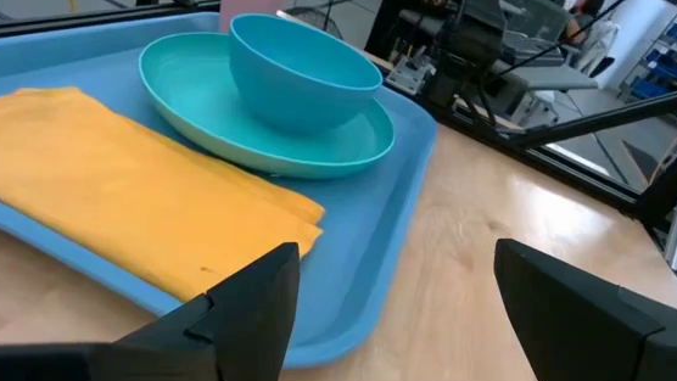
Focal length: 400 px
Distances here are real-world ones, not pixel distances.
Distance between point (356, 229) and point (76, 197) please 20.9 cm
dist point (39, 138) to point (463, 125)? 56.0 cm
From where this photo was taken, how far away is point (39, 138)? 29.6 cm
Which of point (313, 192) or point (76, 197) is the shorter distance from the camera? point (76, 197)
